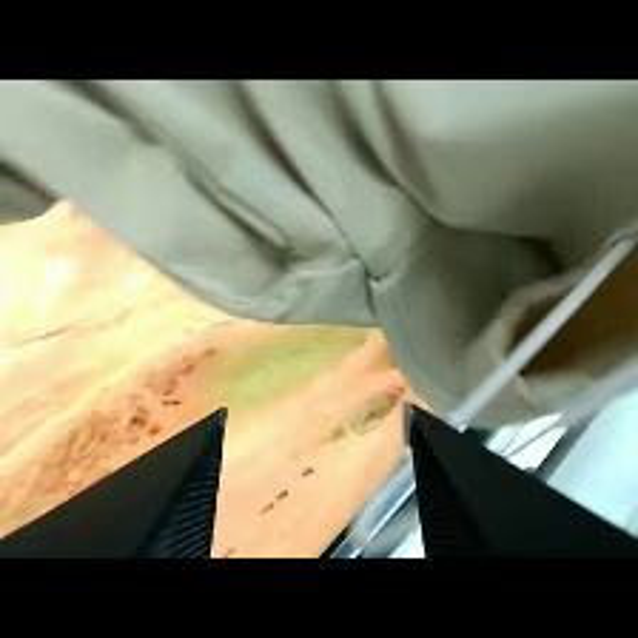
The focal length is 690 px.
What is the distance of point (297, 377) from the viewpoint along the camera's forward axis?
362 mm

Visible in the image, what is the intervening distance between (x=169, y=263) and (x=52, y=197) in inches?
2.47

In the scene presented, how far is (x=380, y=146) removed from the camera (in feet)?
1.09

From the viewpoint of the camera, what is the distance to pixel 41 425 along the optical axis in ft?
1.05

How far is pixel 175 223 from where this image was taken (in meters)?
0.33

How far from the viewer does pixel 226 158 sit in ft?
1.04

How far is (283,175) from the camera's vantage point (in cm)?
32.5

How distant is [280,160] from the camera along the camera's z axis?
32.2cm

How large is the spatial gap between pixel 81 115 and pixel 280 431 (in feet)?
0.60

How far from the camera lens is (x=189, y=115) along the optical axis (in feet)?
1.07

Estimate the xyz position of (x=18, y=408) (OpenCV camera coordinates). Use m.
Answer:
(-0.129, 0.037, 0.317)

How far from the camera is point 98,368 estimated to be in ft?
1.08

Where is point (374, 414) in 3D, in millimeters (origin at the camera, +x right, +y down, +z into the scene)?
(42, 47, 378)

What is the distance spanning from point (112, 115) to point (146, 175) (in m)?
0.03

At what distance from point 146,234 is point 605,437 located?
11.80 inches

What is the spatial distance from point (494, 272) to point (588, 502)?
0.16 metres

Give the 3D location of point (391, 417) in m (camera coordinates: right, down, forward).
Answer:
(0.052, 0.049, 0.381)

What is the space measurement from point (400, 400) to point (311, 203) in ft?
0.41
